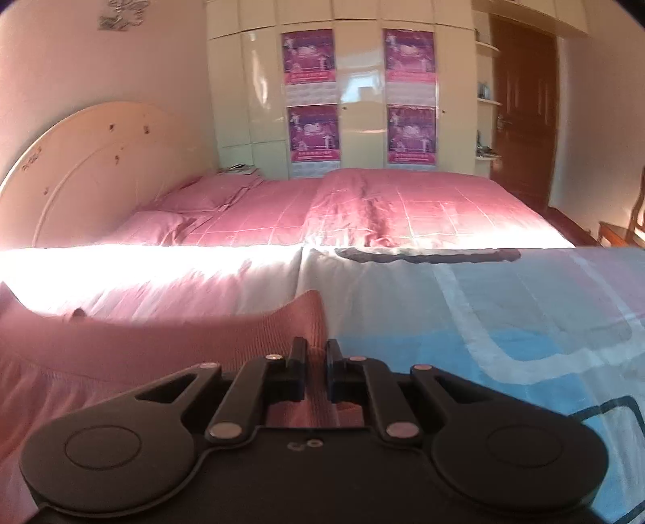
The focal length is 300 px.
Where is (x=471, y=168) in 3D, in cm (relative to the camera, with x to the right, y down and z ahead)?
(123.0, -84.9, 206.5)

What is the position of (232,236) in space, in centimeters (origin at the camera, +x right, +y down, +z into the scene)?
(-29.5, -14.3, 107.1)

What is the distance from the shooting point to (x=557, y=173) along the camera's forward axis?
2.135 meters

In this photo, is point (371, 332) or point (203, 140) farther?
point (203, 140)

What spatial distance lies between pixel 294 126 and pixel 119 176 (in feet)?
4.412

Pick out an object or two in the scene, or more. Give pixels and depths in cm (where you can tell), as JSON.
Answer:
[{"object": "cream headboard", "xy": [92, 161], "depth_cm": 97.2}, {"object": "printed sheet", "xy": [504, 322]}, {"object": "pink quilt", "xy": [382, 206], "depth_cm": 113.6}, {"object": "brown door", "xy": [524, 113], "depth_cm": 194.2}]

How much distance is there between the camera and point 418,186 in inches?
53.95

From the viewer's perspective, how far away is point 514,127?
2.043m

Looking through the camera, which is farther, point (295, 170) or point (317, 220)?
point (295, 170)

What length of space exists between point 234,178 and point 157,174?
1.660 ft

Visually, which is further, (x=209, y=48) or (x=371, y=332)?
(x=209, y=48)

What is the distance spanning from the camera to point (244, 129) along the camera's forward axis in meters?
2.103

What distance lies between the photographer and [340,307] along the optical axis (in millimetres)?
283

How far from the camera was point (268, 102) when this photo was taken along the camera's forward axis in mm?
1975

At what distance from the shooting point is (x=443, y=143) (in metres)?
1.997

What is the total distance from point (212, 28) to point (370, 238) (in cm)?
210.8

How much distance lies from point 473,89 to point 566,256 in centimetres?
208.6

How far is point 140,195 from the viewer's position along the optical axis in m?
1.345
